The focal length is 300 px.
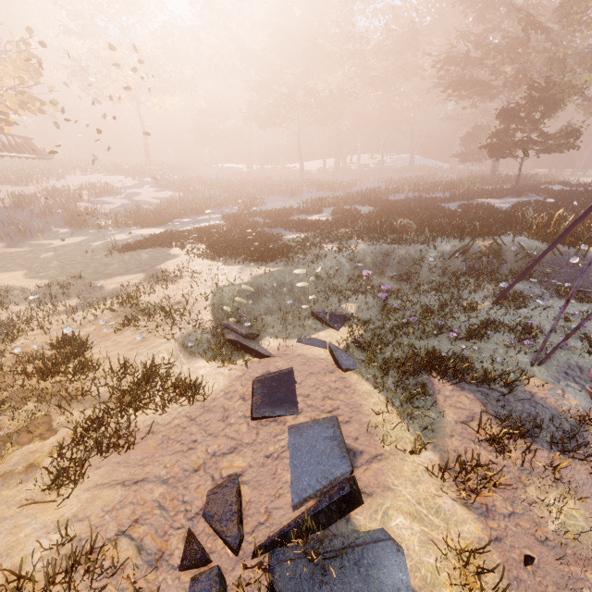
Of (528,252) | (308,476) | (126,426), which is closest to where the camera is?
(308,476)

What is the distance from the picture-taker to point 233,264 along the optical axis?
14141 millimetres

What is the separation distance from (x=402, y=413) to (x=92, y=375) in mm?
8016

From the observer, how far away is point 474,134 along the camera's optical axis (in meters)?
44.0

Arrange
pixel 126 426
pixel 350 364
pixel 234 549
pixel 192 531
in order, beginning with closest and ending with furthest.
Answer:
pixel 234 549, pixel 192 531, pixel 126 426, pixel 350 364

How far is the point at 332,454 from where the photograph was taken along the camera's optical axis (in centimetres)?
559

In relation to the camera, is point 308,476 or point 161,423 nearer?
point 308,476

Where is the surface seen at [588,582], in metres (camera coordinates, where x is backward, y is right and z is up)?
(-3.90, 3.86, -3.77)

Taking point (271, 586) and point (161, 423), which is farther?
point (161, 423)

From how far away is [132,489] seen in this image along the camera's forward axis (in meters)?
5.05

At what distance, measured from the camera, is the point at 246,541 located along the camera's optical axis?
446 cm

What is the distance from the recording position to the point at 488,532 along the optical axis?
172 inches

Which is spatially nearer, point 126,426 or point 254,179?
point 126,426

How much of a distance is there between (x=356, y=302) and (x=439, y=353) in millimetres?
4475

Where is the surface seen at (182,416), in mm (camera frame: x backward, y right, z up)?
(-6852, -2623, -2794)

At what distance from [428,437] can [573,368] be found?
4.68 meters

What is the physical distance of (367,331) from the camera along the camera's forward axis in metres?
9.51

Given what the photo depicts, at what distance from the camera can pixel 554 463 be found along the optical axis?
5.26m

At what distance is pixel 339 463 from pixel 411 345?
14.5 feet

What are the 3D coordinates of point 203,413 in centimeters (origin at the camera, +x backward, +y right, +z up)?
(-690, -217, -273)

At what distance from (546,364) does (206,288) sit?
1096cm

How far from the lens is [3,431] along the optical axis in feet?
20.9

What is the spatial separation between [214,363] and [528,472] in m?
7.38
